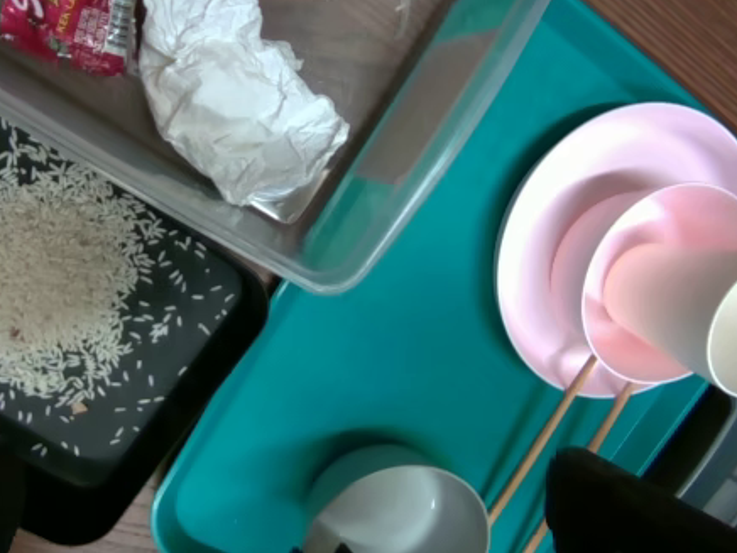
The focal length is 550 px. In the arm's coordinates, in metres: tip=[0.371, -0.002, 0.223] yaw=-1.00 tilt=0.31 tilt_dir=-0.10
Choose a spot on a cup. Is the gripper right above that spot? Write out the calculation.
Cup: pixel (727, 306)
Spot straight below the gripper: (210, 248)
Offset right in the picture ≈ 0.248 m
Offset up in the picture ≈ -0.019 m
Picture right, in the arm's axes = (cos(yaw), sin(yaw)) = (cos(-1.00), sin(-1.00)) = (0.540, -0.841)
Picture up, in the arm's axes = (-sin(yaw), cos(yaw)) = (0.841, 0.540)
Move = offset right × picture right + offset up × picture up = 0.248 × (0.540, -0.841) + (-0.019) × (0.841, 0.540) = (0.118, -0.219) m
Goal = tip + move = (0.371, -0.002) + (0.118, -0.219) = (0.489, -0.221) m
Distance to move = √(0.118² + (-0.219)²) = 0.249 m
Lined up (within 0.02 m)? 0.249 ≥ 0.02, so no
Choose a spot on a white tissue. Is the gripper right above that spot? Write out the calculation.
White tissue: pixel (245, 122)
Spot straight below the gripper: (210, 248)
Offset right in the picture ≈ 0.015 m
Offset up in the picture ≈ 0.066 m
Picture right, in the arm's axes = (cos(yaw), sin(yaw)) = (cos(-1.00), sin(-1.00)) = (0.540, -0.841)
Picture up, in the arm's axes = (-sin(yaw), cos(yaw)) = (0.841, 0.540)
Move = offset right × picture right + offset up × picture up = 0.015 × (0.540, -0.841) + 0.066 × (0.841, 0.540) = (0.064, 0.023) m
Goal = tip + move = (0.371, -0.002) + (0.064, 0.023) = (0.435, 0.021) m
Distance to move = √(0.064² + 0.023²) = 0.068 m
Lined up (within 0.02 m)? 0.068 ≥ 0.02, so no
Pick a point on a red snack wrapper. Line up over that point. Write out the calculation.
Red snack wrapper: pixel (66, 12)
Spot straight below the gripper: (210, 248)
Offset right in the picture ≈ -0.066 m
Offset up in the picture ≈ 0.117 m
Picture right, in the arm's axes = (cos(yaw), sin(yaw)) = (cos(-1.00), sin(-1.00)) = (0.540, -0.841)
Picture up, in the arm's axes = (-sin(yaw), cos(yaw)) = (0.841, 0.540)
Move = offset right × picture right + offset up × picture up = -0.066 × (0.540, -0.841) + 0.117 × (0.841, 0.540) = (0.063, 0.119) m
Goal = tip + move = (0.371, -0.002) + (0.063, 0.119) = (0.434, 0.117) m
Distance to move = √(0.063² + 0.119²) = 0.135 m
Lined up before moving (within 0.02 m)? 0.135 ≥ 0.02, so no
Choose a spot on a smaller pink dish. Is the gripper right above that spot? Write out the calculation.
Smaller pink dish: pixel (693, 215)
Spot straight below the gripper: (210, 248)
Offset right in the picture ≈ 0.287 m
Offset up in the picture ≈ 0.019 m
Picture right, in the arm's axes = (cos(yaw), sin(yaw)) = (cos(-1.00), sin(-1.00)) = (0.540, -0.841)
Picture up, in the arm's axes = (-sin(yaw), cos(yaw)) = (0.841, 0.540)
Move = offset right × picture right + offset up × picture up = 0.287 × (0.540, -0.841) + 0.019 × (0.841, 0.540) = (0.171, -0.231) m
Goal = tip + move = (0.371, -0.002) + (0.171, -0.231) = (0.542, -0.233) m
Distance to move = √(0.171² + (-0.231)²) = 0.287 m
Lined up (within 0.02 m)? 0.287 ≥ 0.02, so no
